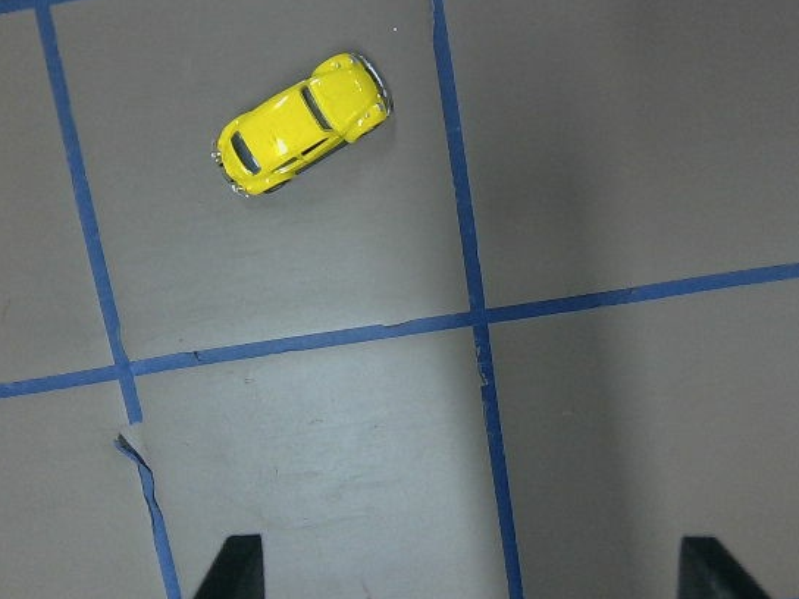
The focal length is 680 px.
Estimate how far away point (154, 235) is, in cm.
44.3
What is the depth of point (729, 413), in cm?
45.9
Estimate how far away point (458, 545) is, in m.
0.477
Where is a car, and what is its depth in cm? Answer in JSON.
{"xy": [304, 125], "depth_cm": 39.6}
